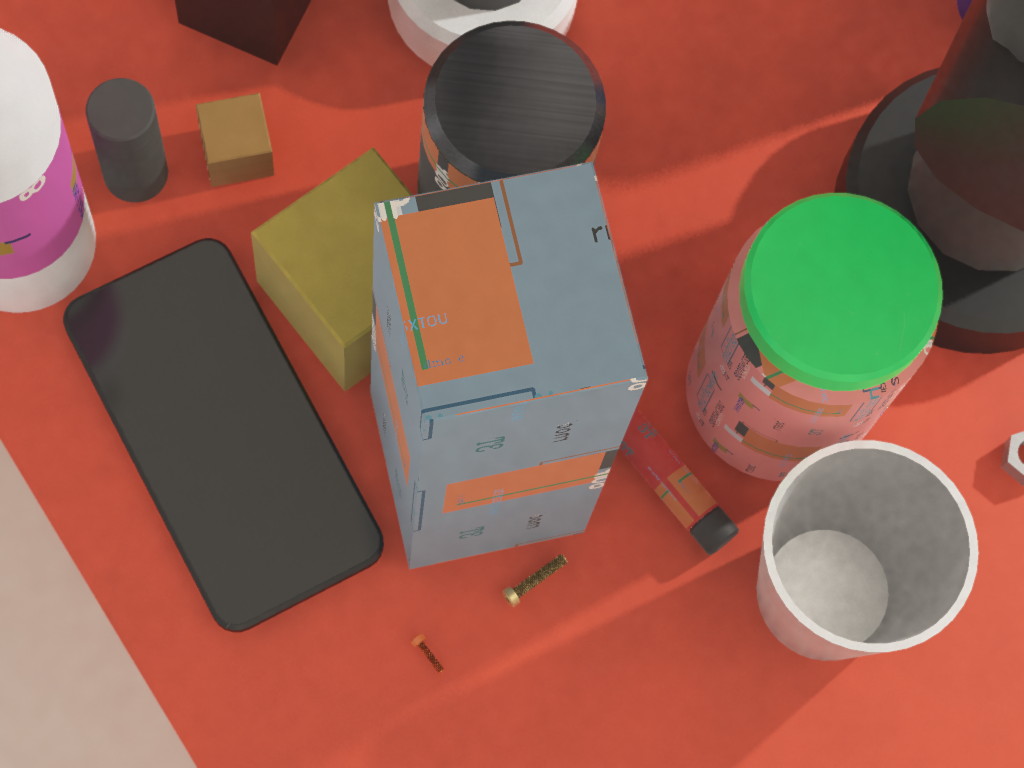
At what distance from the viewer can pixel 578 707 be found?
0.877 metres

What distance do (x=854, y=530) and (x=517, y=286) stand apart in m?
0.248

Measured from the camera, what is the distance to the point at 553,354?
0.698 meters

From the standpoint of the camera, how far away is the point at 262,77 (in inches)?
37.19

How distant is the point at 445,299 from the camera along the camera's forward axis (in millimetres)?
701

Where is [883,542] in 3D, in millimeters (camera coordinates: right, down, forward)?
(145, 62, 886)

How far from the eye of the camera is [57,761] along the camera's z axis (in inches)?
67.42

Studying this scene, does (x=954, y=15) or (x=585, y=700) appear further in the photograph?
(x=954, y=15)

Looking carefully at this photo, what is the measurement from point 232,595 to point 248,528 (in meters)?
0.027

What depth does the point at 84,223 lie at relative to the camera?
885 mm

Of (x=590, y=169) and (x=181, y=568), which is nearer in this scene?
(x=590, y=169)

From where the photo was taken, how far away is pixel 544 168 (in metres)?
0.809

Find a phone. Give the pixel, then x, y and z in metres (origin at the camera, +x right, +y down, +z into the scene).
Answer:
(223, 434), at (-0.113, 0.020, 0.891)

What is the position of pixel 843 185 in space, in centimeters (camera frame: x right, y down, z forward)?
(13.4, -8.0, 91.9)

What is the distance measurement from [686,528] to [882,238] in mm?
156

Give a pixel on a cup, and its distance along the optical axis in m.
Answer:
[864, 552], 0.898 m

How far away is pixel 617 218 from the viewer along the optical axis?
937 mm

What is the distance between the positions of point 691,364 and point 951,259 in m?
0.112
